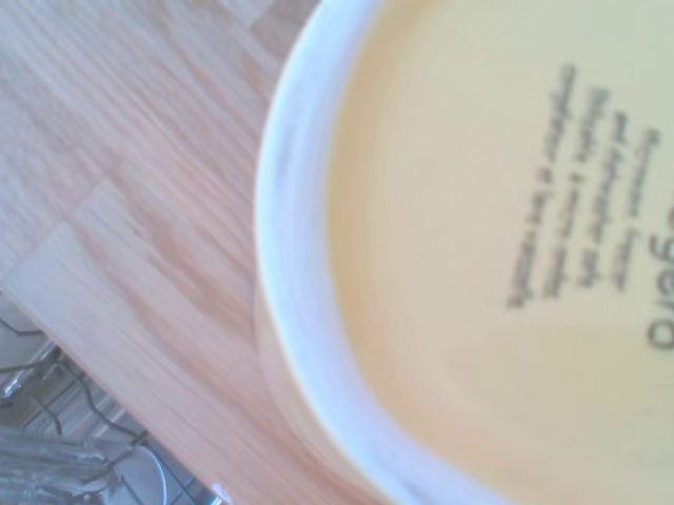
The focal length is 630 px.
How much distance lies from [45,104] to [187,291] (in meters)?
0.07

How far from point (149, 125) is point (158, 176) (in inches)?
0.59

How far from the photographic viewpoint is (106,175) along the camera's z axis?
0.605 ft

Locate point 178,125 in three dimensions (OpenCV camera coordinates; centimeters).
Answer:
(-4.9, -3.8, 18.6)

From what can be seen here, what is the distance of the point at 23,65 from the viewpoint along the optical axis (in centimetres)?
18.5

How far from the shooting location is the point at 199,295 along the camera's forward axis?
184 millimetres

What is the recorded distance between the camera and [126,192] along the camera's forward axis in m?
0.18

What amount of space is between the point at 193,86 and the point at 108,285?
0.206 feet

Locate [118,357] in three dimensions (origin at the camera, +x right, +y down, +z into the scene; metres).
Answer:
(-0.065, 0.029, 0.182)

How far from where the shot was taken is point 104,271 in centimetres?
18.3

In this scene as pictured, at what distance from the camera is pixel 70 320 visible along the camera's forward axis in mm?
182

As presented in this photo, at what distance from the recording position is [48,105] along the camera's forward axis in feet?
0.61

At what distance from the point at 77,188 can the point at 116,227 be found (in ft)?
0.05

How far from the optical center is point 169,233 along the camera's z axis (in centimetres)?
18.4

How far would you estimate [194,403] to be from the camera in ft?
0.60

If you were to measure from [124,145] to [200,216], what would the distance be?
0.098 feet

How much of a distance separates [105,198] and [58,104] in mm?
31

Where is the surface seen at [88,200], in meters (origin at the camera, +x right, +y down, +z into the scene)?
(-0.074, -0.016, 0.184)
